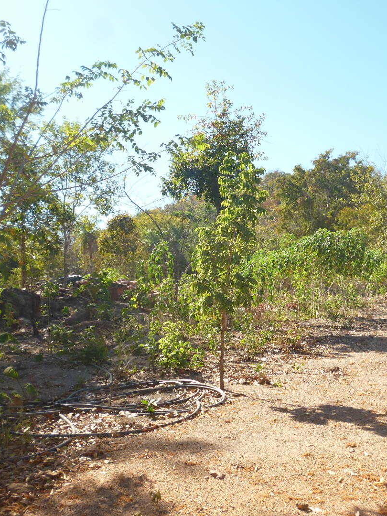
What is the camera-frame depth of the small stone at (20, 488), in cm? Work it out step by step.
Opposite edges: (6, 488), (33, 488)
Actual size parallel to the image plane ≈ 16.8 cm
Size in pixels = 33 - 6 = 27 px
Focal length ≈ 460 px
Distance from the camera = focal length × actual size / size in pixels = 460 × 16.8 / 27 = 286.2 cm
